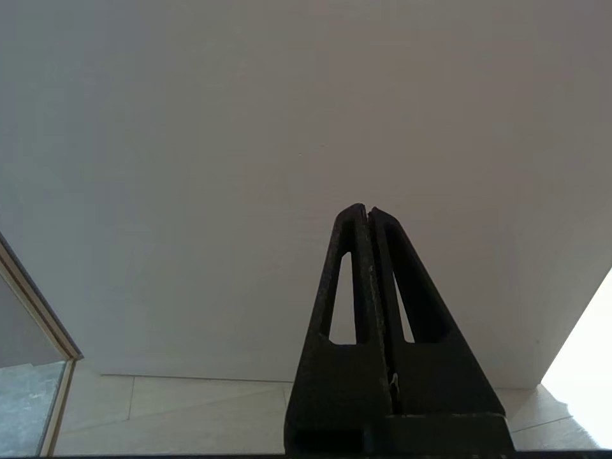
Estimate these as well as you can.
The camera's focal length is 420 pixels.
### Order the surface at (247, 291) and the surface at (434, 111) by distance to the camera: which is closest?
surface at (434, 111)

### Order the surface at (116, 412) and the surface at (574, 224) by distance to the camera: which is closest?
surface at (574, 224)

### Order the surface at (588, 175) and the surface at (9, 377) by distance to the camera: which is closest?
surface at (588, 175)

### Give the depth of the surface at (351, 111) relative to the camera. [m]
0.486

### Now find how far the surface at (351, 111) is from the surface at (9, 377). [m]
0.920

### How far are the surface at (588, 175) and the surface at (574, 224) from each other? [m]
0.081

